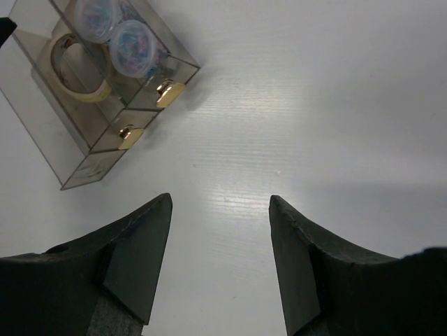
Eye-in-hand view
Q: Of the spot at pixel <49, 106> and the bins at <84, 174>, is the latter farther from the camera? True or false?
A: False
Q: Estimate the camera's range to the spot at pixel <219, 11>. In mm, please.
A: About 310 millimeters
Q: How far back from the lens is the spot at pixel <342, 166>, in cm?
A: About 28.2 centimeters
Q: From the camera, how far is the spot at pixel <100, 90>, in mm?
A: About 348 millimeters
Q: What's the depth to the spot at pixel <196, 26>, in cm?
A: About 32.4 centimeters
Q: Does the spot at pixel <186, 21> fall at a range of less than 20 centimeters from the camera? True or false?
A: False
